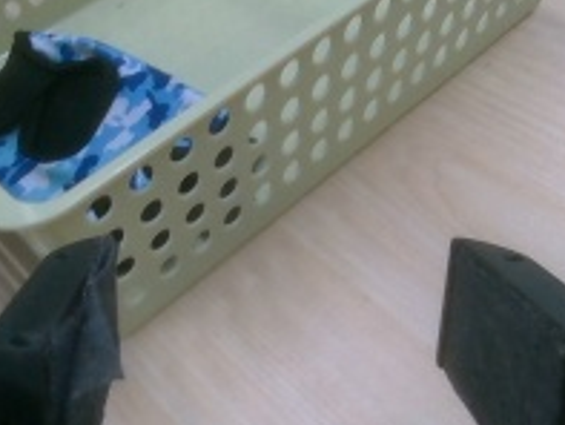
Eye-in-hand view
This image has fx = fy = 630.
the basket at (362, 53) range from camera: 22 cm
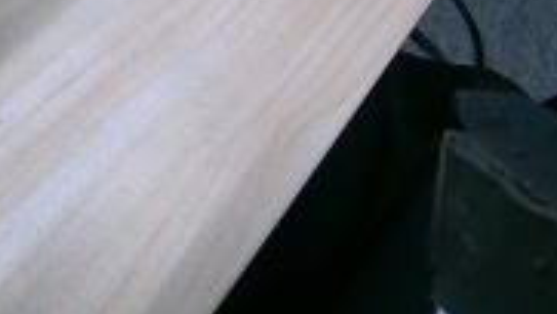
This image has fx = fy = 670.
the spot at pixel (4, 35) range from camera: 14 cm
